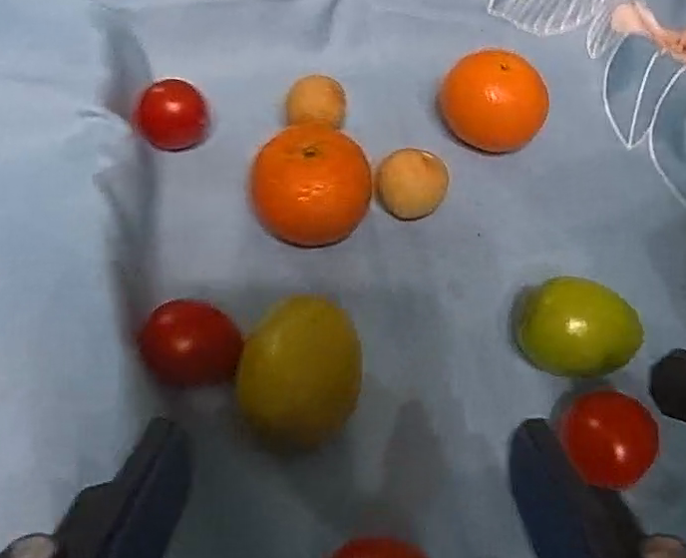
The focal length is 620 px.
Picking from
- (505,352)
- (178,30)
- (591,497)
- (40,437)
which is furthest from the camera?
(178,30)

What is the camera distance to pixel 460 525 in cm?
15.5

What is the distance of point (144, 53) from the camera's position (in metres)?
0.227

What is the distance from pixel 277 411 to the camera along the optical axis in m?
0.149

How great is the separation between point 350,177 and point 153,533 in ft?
0.400

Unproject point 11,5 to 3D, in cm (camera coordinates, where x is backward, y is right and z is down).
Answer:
(-21.1, -14.0, -11.4)

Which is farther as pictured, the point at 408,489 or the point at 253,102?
the point at 253,102

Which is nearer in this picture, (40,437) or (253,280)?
(40,437)

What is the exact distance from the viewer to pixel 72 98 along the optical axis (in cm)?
18.1

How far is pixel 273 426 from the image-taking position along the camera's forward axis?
0.495ft

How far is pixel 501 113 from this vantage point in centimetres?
21.7

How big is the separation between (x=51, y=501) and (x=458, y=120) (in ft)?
0.623

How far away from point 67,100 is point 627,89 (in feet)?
0.800

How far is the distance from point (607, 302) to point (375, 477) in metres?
0.086

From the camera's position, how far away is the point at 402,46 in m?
0.257

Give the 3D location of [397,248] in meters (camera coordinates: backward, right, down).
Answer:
(-0.205, 0.018, -0.010)

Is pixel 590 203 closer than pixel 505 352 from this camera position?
No

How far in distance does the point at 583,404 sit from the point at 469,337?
0.142 feet

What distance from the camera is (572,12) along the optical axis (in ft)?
0.918

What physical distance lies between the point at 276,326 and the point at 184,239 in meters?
0.056

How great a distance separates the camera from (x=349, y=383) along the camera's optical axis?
0.515ft

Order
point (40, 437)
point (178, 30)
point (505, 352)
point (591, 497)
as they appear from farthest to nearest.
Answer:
point (178, 30), point (505, 352), point (40, 437), point (591, 497)

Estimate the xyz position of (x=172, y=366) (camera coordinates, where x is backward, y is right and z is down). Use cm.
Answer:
(-15.9, -4.6, 2.4)
